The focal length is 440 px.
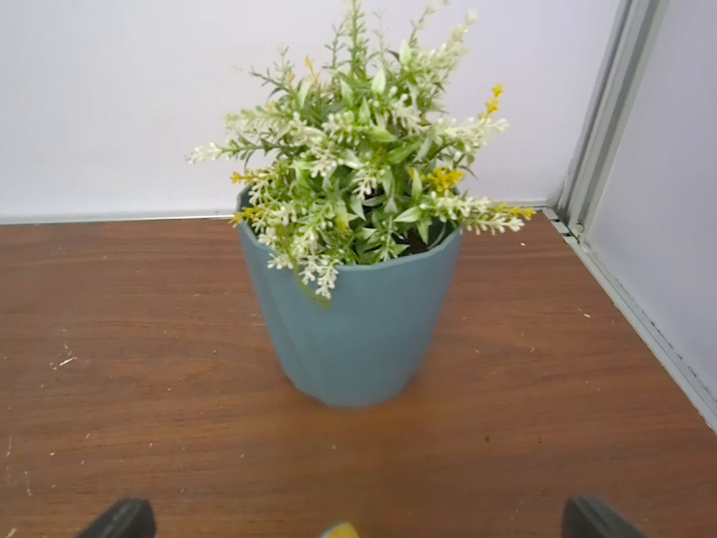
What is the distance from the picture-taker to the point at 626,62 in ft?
1.441

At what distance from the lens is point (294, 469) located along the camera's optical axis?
0.266 metres

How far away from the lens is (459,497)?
10.07 inches

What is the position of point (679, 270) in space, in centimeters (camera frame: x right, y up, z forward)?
(26.6, -0.2, 38.4)

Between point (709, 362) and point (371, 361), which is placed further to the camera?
point (709, 362)

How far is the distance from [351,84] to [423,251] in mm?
86

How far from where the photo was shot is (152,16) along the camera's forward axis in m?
0.397

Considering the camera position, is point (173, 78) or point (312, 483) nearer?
point (312, 483)

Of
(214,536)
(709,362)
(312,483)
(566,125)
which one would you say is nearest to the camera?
(214,536)

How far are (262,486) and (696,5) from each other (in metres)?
0.463

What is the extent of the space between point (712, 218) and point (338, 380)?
312 millimetres

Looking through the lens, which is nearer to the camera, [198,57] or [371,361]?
[371,361]

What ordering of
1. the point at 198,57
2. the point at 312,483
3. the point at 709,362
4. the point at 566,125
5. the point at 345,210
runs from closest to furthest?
the point at 345,210, the point at 312,483, the point at 709,362, the point at 198,57, the point at 566,125

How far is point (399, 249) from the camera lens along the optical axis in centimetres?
23.2

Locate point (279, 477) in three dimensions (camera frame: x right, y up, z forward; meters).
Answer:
(-0.047, -0.116, 0.261)

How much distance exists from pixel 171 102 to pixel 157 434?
0.991 ft

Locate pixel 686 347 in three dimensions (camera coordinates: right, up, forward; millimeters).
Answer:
(262, -59, 369)

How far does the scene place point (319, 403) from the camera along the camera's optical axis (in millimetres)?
302

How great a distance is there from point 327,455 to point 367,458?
25 mm

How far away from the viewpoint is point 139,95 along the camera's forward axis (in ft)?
1.406

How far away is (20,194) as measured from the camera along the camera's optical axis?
18.22 inches

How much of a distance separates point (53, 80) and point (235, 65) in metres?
0.176

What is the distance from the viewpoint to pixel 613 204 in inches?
18.39
